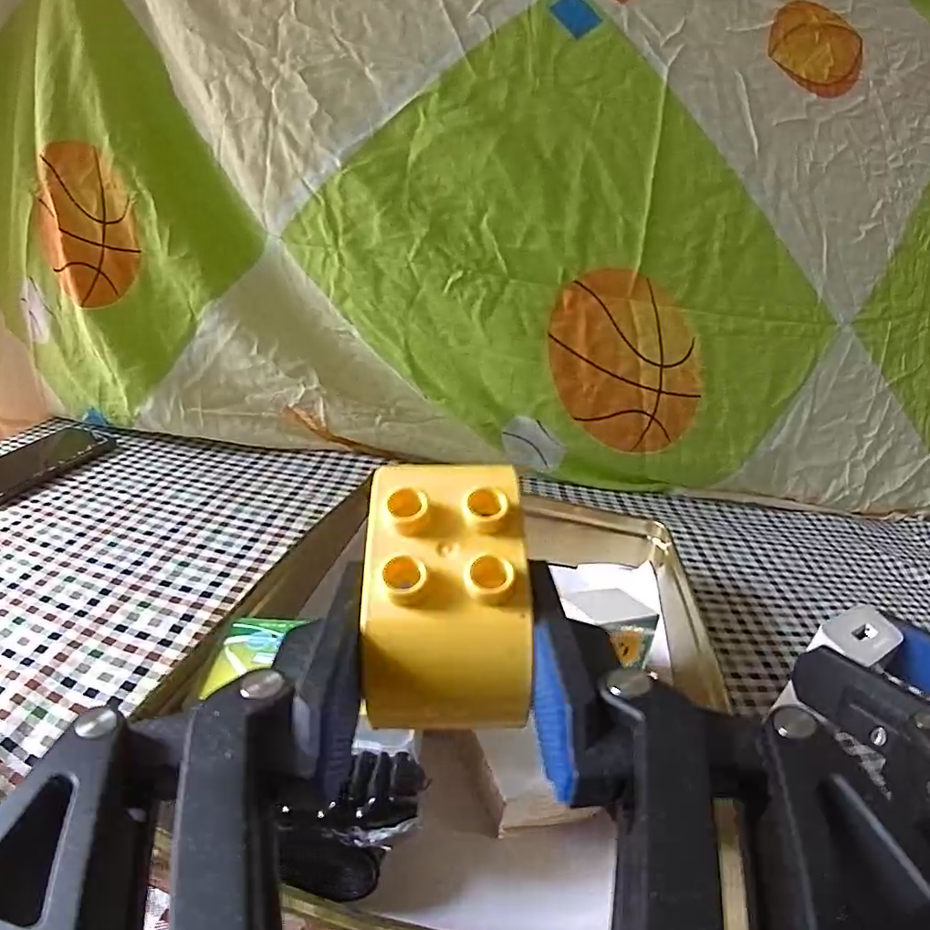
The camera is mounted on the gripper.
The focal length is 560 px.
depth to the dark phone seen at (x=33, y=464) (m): 0.376
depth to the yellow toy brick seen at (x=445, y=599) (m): 0.099
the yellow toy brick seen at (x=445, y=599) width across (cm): 3.1
